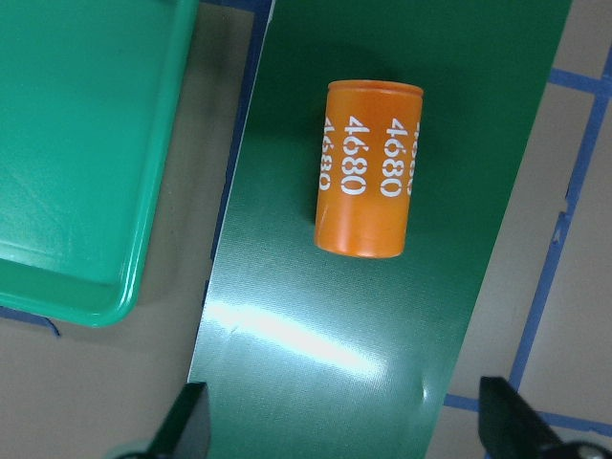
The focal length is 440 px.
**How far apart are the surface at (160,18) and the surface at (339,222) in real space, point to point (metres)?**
Approx. 0.189 m

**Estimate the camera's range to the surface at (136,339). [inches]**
Approx. 12.9 in

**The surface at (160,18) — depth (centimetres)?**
Approx. 28.8 cm

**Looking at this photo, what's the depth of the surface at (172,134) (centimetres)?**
Approx. 30.2 cm

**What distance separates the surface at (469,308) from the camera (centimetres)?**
Approx. 25.5 cm

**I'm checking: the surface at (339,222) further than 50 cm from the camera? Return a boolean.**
False

